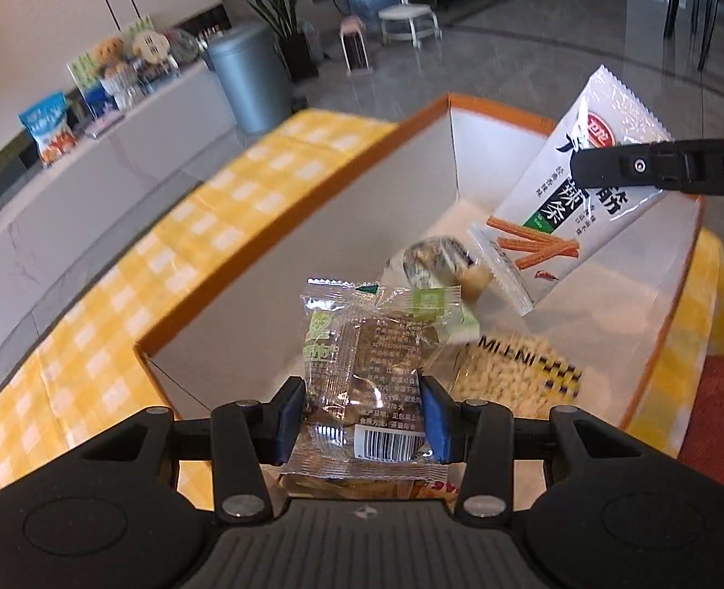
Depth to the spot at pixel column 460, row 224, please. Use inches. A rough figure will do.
Roughly 13 inches from the viewpoint.
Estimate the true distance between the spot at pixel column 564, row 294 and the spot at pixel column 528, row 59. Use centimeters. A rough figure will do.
Roughly 164 centimeters in a straight line.
